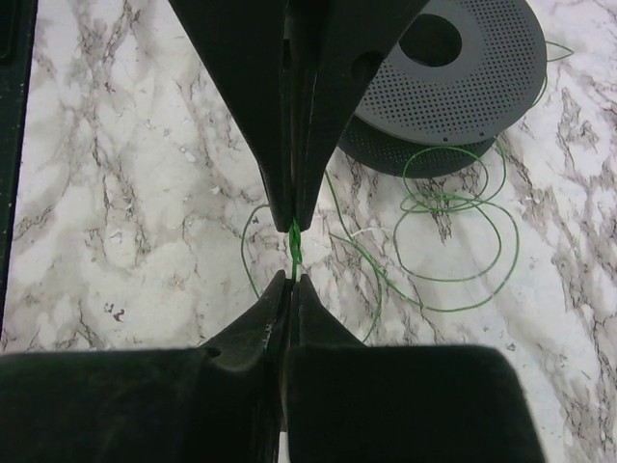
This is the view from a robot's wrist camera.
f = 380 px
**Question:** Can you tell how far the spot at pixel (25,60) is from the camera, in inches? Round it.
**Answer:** It's 15 in away.

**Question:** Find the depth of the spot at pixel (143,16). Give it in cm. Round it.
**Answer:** I'd say 39 cm.

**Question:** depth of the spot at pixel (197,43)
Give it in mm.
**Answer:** Estimated at 73 mm.

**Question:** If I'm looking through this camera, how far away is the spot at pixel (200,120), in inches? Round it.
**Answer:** I'd say 14 in.

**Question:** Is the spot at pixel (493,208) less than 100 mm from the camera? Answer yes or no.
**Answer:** No

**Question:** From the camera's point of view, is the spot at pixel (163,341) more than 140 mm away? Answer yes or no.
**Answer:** Yes

